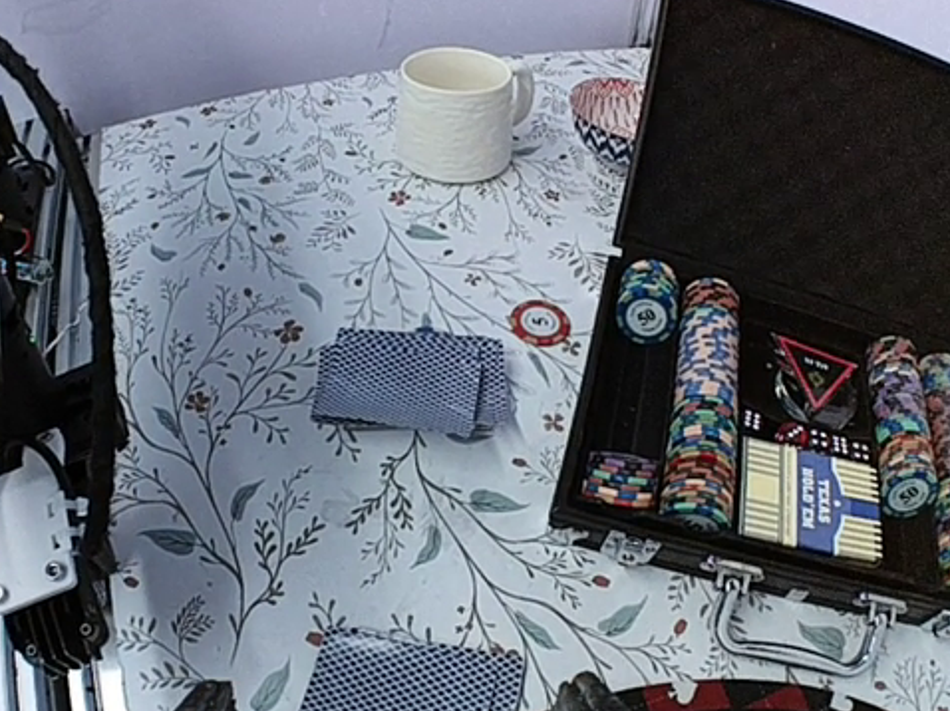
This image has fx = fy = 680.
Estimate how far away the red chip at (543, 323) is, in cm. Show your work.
True span ≈ 3.9 cm
Edge pixels: (511, 323), (569, 323)
Span in pixels = 569 - 511 = 58 px
Distance = focal length × true span / span in pixels = 680 × 3.9 / 58 = 45.7 cm
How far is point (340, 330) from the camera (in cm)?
40.4
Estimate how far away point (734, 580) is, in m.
0.29
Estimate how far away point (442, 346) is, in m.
0.40
